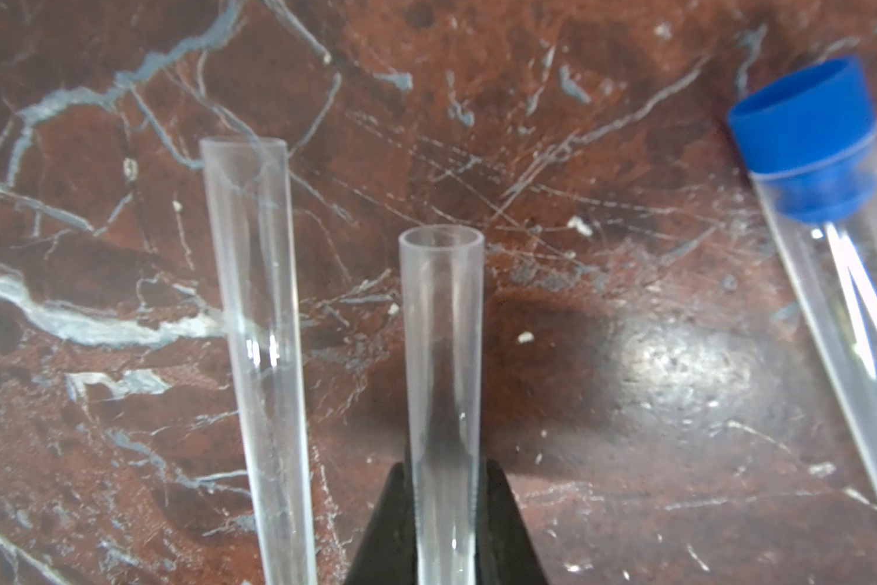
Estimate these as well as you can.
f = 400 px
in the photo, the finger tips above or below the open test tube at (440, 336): below
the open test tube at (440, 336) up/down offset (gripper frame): up 33 millimeters
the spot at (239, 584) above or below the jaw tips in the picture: below
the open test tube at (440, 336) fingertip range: 35 millimeters
